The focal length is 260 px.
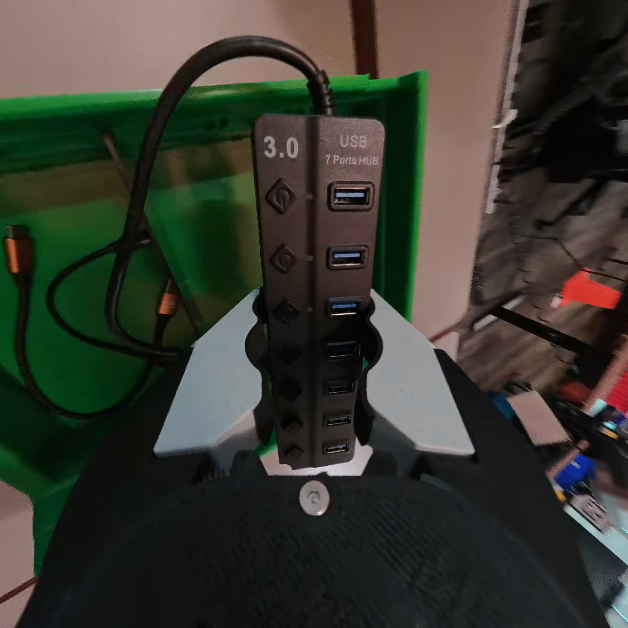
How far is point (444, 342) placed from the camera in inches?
18.31

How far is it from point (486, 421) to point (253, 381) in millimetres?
64

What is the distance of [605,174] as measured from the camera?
1459 millimetres

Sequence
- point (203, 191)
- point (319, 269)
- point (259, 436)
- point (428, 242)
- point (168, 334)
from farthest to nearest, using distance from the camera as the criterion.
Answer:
point (428, 242) > point (168, 334) > point (203, 191) > point (319, 269) > point (259, 436)

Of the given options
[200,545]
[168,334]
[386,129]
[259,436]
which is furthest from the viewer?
[168,334]

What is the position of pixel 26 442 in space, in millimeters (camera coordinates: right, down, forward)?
(-197, 88, 181)

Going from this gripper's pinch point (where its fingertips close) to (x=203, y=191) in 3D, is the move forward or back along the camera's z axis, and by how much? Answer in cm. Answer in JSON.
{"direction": "forward", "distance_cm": 3.7}

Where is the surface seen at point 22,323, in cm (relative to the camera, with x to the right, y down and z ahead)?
(-19.0, 0.6, 17.2)

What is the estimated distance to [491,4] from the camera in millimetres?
230

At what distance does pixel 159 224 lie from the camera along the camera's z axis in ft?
0.612

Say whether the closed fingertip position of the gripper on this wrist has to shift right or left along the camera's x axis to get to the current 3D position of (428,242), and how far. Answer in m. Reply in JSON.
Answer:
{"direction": "right", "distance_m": 0.142}

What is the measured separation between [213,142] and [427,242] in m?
0.258

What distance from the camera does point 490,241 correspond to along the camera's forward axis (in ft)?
5.269

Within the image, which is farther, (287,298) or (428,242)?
(428,242)

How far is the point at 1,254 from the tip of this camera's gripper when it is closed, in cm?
18.8

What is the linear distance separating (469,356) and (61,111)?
2.561 m

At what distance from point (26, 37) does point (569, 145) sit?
1949mm

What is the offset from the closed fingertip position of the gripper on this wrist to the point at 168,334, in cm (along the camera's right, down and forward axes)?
(-12.5, 3.2, 7.4)

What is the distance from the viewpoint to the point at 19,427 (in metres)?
0.179

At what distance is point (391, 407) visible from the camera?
0.071 metres

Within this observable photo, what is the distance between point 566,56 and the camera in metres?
1.219

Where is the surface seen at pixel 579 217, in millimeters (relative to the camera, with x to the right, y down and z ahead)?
(2007, -731, 1992)

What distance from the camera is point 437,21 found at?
8.49 inches

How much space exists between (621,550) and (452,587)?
7749 mm

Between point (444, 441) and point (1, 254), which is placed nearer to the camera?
point (444, 441)

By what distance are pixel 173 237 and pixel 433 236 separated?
0.945 ft
